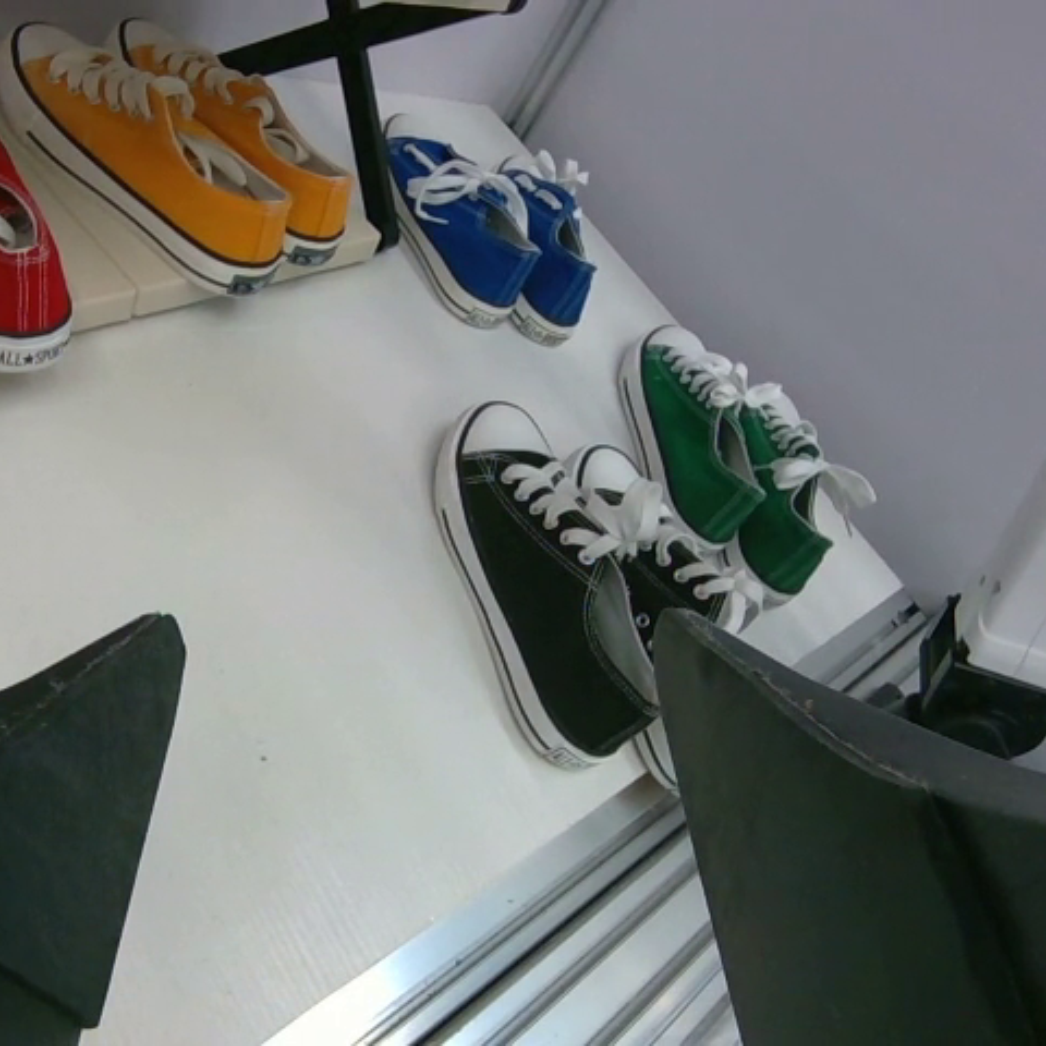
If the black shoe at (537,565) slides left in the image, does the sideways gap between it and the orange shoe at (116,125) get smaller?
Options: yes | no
yes

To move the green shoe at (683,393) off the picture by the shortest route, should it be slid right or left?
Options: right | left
right

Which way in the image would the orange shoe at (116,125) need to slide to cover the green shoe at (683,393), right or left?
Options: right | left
right

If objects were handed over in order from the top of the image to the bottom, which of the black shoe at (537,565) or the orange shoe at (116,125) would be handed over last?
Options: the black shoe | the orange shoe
the black shoe

